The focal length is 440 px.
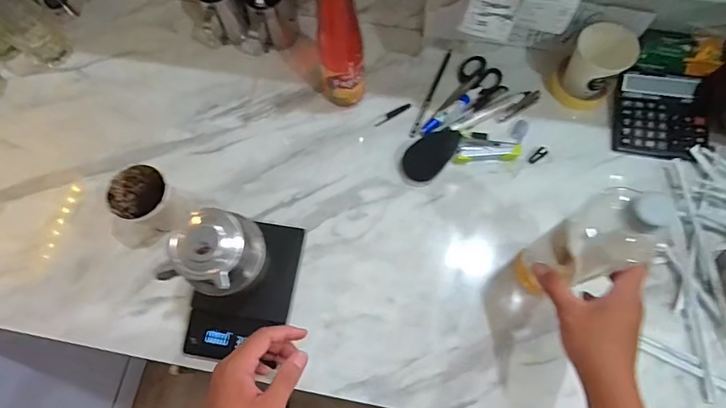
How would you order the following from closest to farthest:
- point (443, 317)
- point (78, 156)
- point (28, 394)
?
point (443, 317) → point (78, 156) → point (28, 394)

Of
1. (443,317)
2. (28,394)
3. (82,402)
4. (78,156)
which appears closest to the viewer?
(443,317)

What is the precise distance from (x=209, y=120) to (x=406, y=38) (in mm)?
335

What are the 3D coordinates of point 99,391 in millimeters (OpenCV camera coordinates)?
(-688, 490, 1154)

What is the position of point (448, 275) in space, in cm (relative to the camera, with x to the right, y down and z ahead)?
(11.7, 9.7, 60.0)

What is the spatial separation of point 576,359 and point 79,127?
0.731 m

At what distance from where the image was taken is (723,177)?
24.38 inches

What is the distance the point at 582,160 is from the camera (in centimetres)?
63.9

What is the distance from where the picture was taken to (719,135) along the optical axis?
0.642 meters

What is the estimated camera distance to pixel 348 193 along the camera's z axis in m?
0.640

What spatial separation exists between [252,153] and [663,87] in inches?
24.24

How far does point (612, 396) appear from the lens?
387 millimetres

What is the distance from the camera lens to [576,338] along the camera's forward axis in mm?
424

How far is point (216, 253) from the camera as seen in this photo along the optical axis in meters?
0.437

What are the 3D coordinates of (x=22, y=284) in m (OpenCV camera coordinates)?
(-0.487, 0.116, 0.632)

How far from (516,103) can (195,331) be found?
1.825ft

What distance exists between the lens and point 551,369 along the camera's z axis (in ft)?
1.833

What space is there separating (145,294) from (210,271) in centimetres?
22.2

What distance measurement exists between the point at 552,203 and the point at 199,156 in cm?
51.7

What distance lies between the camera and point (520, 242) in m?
0.604

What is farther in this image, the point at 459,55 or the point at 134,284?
the point at 459,55

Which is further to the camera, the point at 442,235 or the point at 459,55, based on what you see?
the point at 459,55

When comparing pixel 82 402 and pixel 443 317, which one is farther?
pixel 82 402
